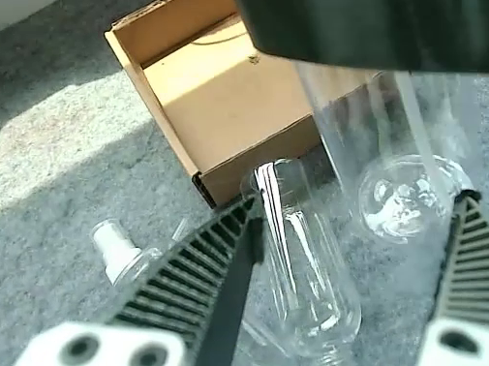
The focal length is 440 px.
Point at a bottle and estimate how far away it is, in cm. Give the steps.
Position in the image: (313, 289)
Edge pixels: (270, 275), (342, 259)
Size in pixels = √((342 - 270)² + (275 - 259)²) = 74 px
Actual size ≈ 4.0 cm
Distance from the camera = focal length × actual size / size in pixels = 440 × 4.0 / 74 = 23.8 cm
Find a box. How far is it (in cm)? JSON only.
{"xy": [229, 107], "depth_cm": 30.5}
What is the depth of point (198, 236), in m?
0.110
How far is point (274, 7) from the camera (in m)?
0.074
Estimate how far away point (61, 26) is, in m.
0.387
